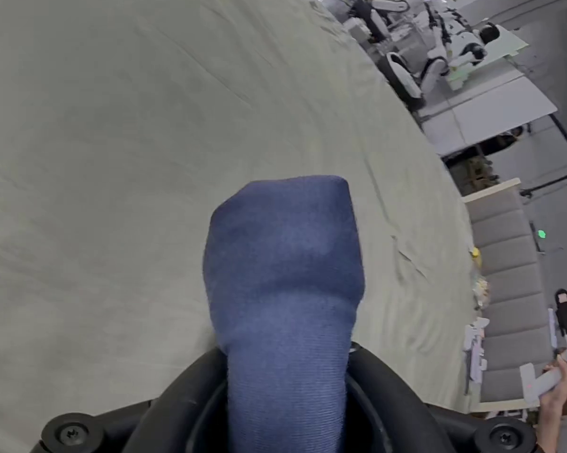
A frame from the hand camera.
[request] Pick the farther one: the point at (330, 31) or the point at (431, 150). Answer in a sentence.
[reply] The point at (431, 150) is further.
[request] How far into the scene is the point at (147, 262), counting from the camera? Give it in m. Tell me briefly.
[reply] Close to 0.194 m.
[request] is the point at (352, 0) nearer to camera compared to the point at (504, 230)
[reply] No.
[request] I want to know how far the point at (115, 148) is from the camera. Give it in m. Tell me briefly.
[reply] Estimated at 0.194 m.
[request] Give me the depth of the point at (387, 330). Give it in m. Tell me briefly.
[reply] Approximately 0.405 m.
